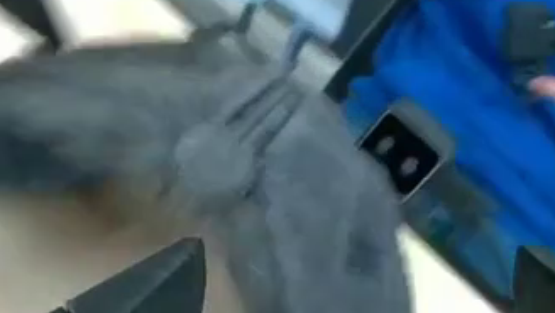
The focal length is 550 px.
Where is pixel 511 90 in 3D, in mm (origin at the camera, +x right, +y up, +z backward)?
(291, 82, -658)

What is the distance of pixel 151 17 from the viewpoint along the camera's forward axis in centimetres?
35.6

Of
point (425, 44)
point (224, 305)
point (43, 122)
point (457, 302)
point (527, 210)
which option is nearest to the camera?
point (43, 122)

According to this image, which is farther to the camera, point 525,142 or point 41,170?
point 525,142

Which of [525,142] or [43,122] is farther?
[525,142]

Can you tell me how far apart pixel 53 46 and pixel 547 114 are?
2.094 ft

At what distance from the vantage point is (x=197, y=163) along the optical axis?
0.437 ft

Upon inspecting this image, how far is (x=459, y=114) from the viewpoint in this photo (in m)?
0.663

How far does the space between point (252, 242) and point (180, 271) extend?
0.044 m

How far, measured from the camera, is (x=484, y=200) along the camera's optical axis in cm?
30.8

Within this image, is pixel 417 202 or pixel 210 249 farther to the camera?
pixel 417 202

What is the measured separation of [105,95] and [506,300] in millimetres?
274

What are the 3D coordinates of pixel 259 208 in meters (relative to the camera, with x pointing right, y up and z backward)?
(-0.004, -0.013, -0.133)

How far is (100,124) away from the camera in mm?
133

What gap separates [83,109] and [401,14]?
797 mm

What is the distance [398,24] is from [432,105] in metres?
0.222

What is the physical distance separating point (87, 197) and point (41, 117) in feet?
0.338

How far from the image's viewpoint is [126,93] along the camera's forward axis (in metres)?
0.135

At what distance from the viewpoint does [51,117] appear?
0.133 meters

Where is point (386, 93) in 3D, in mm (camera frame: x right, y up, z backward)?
(147, 83, -725)

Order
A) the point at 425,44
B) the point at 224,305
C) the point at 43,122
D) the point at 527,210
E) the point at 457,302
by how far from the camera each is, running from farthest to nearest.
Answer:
the point at 425,44
the point at 527,210
the point at 457,302
the point at 224,305
the point at 43,122

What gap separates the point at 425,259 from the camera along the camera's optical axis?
30.8 cm

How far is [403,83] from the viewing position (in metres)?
0.701
